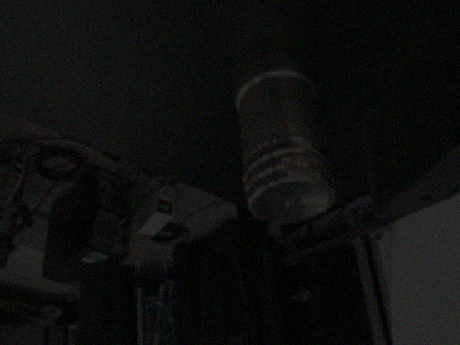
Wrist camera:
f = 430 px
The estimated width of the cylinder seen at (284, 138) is 3.6 cm.
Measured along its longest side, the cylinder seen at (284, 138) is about 9.1 cm.
